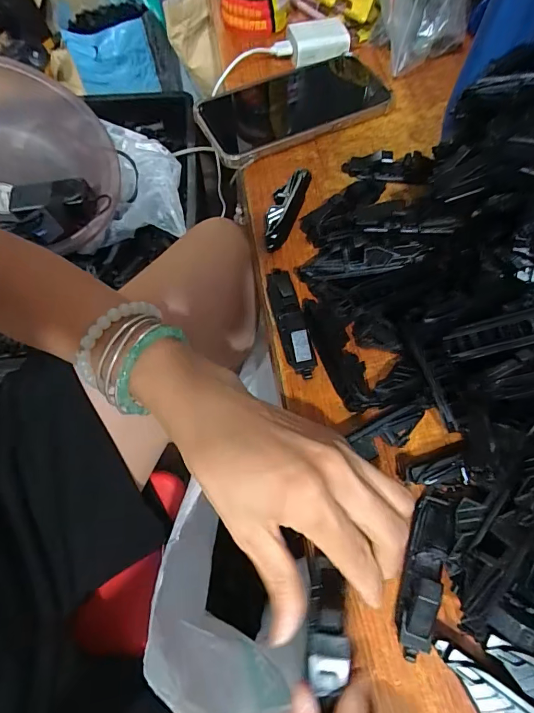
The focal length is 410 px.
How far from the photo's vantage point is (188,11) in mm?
511

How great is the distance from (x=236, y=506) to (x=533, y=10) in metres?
0.350

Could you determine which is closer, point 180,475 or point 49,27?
point 180,475

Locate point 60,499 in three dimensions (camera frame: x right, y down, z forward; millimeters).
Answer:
(-176, 123, 353)

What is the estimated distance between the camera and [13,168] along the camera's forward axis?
80.2cm

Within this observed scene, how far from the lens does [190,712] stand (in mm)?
257

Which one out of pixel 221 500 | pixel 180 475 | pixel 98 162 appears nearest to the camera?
pixel 221 500

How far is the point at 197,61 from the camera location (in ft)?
1.870

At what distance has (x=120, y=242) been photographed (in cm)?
72.9

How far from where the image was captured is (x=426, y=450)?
250 millimetres

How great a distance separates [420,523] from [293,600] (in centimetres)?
8.2

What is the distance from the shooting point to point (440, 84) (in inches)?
15.40

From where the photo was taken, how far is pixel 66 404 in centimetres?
32.8

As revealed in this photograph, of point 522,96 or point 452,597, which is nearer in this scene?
point 452,597

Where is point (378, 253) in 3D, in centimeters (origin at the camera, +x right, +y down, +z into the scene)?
(7.4, -6.8, 27.4)

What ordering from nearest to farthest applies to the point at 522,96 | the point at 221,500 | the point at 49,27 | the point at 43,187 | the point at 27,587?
the point at 221,500, the point at 522,96, the point at 27,587, the point at 43,187, the point at 49,27

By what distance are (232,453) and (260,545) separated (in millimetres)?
45

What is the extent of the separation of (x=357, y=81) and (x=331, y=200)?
0.942 feet

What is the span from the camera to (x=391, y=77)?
0.387 meters

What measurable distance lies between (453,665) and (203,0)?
2.246 ft

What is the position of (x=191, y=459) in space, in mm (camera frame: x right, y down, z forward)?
(-36, 50, 198)

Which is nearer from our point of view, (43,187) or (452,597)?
(452,597)

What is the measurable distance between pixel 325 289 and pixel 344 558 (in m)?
0.166
